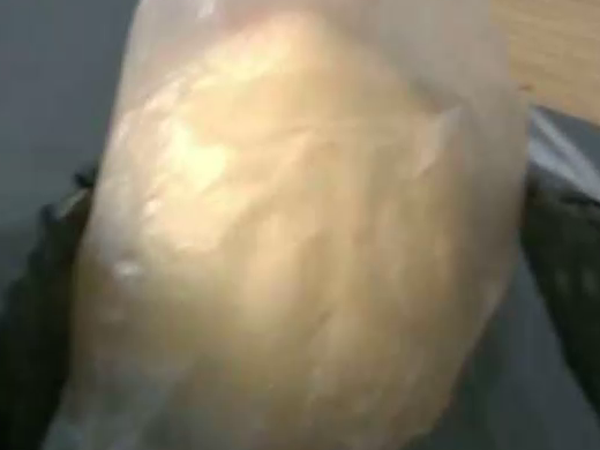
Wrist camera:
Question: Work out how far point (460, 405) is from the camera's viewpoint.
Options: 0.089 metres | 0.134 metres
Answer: 0.134 metres

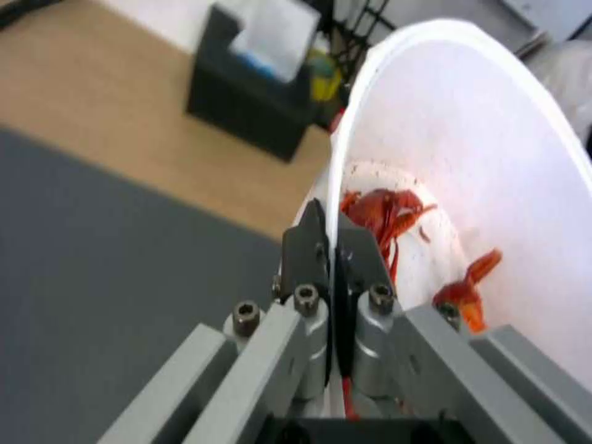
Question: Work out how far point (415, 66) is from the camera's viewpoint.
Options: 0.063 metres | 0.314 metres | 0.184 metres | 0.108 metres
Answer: 0.184 metres

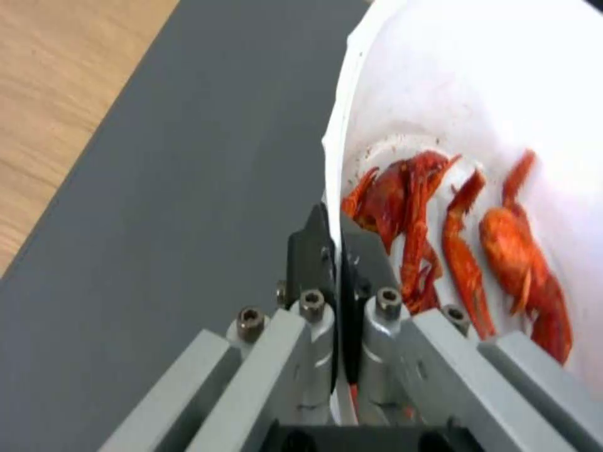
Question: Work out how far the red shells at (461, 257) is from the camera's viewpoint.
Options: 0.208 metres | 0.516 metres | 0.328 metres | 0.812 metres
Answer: 0.208 metres

